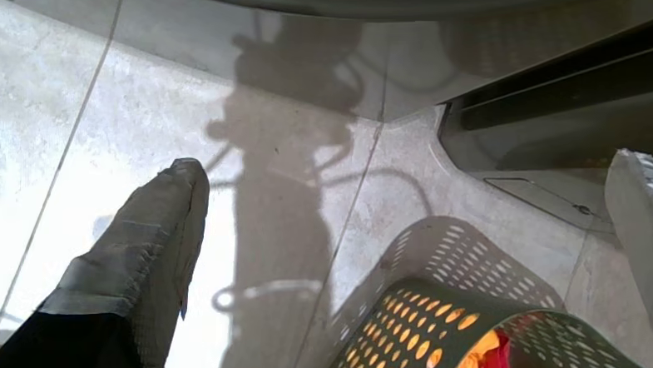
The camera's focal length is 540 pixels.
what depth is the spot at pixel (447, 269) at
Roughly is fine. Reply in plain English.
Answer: I'd say 765mm.
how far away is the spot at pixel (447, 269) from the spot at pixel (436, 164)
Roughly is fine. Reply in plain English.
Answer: roughly 153mm
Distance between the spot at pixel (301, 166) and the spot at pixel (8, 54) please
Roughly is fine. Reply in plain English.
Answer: Roughly 374mm.
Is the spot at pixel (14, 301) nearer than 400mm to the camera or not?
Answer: No.
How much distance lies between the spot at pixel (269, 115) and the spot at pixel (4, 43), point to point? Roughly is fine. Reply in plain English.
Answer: Around 322mm.
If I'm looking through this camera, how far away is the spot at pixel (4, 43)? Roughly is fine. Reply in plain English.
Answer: It's about 664mm away.
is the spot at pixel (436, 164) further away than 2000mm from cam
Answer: No.
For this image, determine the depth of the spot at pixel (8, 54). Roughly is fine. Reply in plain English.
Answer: Estimated at 664mm.
